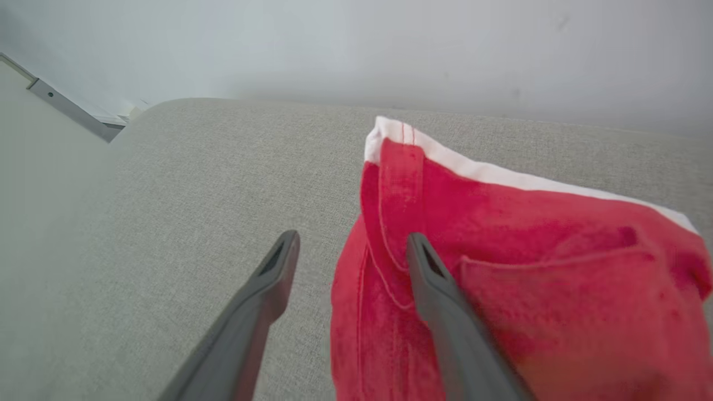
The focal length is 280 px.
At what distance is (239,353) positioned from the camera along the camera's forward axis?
6.2 centimetres

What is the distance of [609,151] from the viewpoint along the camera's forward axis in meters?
0.159

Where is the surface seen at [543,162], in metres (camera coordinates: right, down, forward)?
(0.121, -0.037, 0.172)

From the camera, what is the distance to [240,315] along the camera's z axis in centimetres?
7.0

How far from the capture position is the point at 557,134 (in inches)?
7.02

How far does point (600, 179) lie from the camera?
0.153 meters

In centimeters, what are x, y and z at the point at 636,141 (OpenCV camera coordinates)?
(16.9, -4.7, 15.5)

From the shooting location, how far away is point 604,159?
6.21 inches

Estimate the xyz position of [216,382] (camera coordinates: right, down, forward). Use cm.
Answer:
(-2.8, 3.3, 5.5)

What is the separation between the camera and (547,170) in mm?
168

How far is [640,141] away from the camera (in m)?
0.155

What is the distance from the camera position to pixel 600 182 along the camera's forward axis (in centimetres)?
15.2
